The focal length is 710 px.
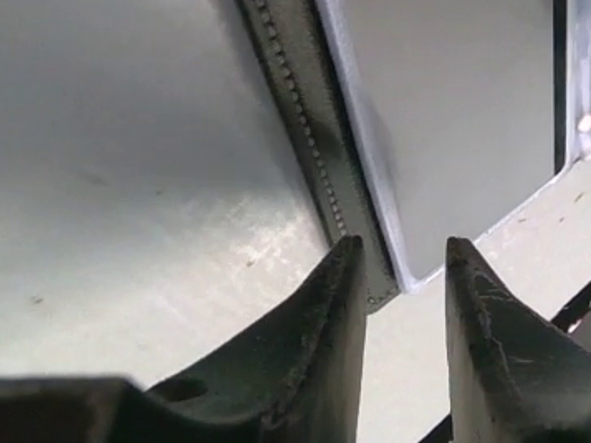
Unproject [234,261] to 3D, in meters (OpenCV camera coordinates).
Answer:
(-0.012, 0.008, 0.159)

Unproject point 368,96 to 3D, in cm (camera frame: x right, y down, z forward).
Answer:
(1.4, -2.4, 13.7)

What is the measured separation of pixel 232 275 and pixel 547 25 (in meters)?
0.089

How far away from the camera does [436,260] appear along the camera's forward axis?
18.0 centimetres

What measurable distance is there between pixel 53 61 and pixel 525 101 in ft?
0.338

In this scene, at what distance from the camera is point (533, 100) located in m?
0.163

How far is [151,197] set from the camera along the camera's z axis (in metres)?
0.138

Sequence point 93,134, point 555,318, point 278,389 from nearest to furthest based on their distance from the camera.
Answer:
point 278,389 → point 93,134 → point 555,318

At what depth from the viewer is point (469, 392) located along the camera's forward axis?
3.43 inches

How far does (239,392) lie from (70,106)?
0.214 feet

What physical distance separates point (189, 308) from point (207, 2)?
2.72 inches

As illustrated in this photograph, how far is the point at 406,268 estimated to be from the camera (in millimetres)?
175

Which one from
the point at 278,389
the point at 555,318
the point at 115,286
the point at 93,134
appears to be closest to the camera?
the point at 278,389

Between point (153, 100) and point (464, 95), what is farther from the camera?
point (464, 95)

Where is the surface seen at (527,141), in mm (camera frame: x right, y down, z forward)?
(58, -20, 171)

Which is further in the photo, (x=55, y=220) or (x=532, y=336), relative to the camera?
(x=55, y=220)

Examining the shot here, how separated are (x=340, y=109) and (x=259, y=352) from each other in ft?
0.206

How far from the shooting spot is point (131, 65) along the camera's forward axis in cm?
12.0

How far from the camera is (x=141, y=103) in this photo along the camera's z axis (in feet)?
0.410

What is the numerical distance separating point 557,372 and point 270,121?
81 mm

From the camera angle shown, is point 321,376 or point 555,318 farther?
point 555,318

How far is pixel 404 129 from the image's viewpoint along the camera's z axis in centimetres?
14.7

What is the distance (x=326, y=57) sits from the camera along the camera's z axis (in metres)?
0.129
